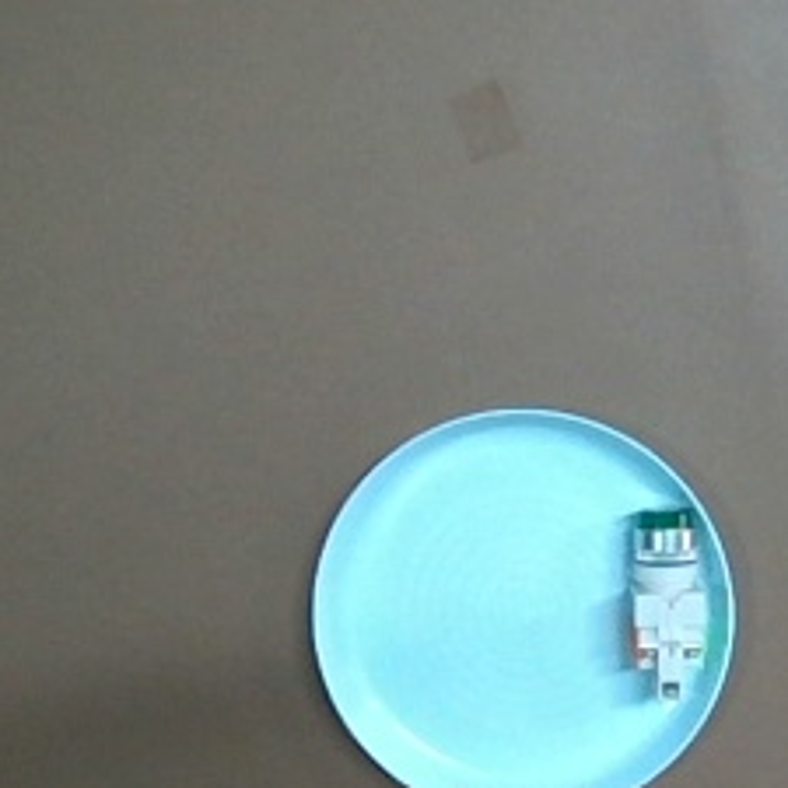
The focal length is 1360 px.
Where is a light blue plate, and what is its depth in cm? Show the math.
Pixel: (478, 670)
Edge pixels: (377, 466), (672, 761)
Apparent span = √((672 - 377)² + (761 - 466)²) = 417 px
True span ≈ 18.6 cm
Distance from the camera = focal length × true span / apparent span = 1360 × 18.6 / 417 = 60.7 cm
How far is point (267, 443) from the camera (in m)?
0.600
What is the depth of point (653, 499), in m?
0.602
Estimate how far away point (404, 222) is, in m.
0.585
